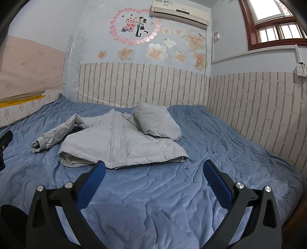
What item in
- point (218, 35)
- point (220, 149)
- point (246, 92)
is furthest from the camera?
point (218, 35)

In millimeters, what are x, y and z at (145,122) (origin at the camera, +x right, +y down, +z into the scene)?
(-42, -20, 669)

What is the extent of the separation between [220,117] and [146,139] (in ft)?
3.57

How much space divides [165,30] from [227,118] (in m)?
1.44

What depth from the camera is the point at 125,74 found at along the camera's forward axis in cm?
145.7

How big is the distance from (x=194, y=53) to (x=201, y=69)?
0.26 meters

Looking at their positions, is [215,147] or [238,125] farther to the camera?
[238,125]

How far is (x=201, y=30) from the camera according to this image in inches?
50.33

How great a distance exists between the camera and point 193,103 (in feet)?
5.39

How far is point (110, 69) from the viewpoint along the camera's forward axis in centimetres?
141.7

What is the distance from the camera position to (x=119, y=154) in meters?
0.44

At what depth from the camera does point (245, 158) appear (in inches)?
20.40

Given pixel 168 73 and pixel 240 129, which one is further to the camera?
pixel 168 73

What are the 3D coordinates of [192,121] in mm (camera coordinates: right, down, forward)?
(396, -47, 1162)

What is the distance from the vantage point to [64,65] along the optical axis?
1.21m

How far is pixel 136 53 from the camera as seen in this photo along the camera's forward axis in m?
1.37

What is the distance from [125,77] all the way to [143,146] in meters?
1.26
